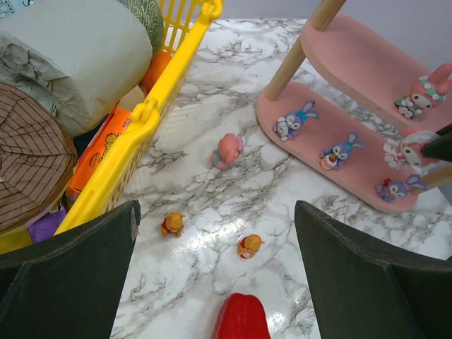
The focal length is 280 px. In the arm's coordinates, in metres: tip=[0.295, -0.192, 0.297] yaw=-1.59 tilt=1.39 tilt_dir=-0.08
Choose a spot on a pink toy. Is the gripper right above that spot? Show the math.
Pink toy: pixel (229, 150)
Where the gripper would land: (160, 280)
Error right in the picture ≈ 0.082 m
Error up in the picture ≈ 0.194 m
Picture right, in the arm's axes = (cos(yaw), sin(yaw)) = (cos(-1.59), sin(-1.59)) = (-0.019, -1.000)
Picture up, in the arm's axes = (-sin(yaw), cos(yaw)) = (1.000, -0.019)
Move = error right × picture right + error up × picture up = 0.082 × (-0.019, -1.000) + 0.194 × (1.000, -0.019) = (0.192, -0.086) m
Target = tip + move = (0.295, -0.192) + (0.192, -0.086) = (0.487, -0.278) m
Distance to move = √(0.192² + (-0.086)²) = 0.210 m
Lined up (within 0.02 m)? 0.210 ≥ 0.02, so no
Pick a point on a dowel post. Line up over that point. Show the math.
Dowel post: pixel (325, 12)
Where the gripper would land: (160, 280)
Error right in the picture ≈ 0.173 m
Error up in the picture ≈ 0.343 m
Picture right, in the arm's axes = (cos(yaw), sin(yaw)) = (cos(-1.59), sin(-1.59)) = (-0.019, -1.000)
Picture up, in the arm's axes = (-sin(yaw), cos(yaw)) = (1.000, -0.019)
Move = error right × picture right + error up × picture up = 0.173 × (-0.019, -1.000) + 0.343 × (1.000, -0.019) = (0.340, -0.180) m
Target = tip + move = (0.295, -0.192) + (0.340, -0.180) = (0.635, -0.372) m
Distance to move = √(0.340² + (-0.180)²) = 0.385 m
Lined up to begin with (within 0.02 m)? 0.385 ≥ 0.02, so no
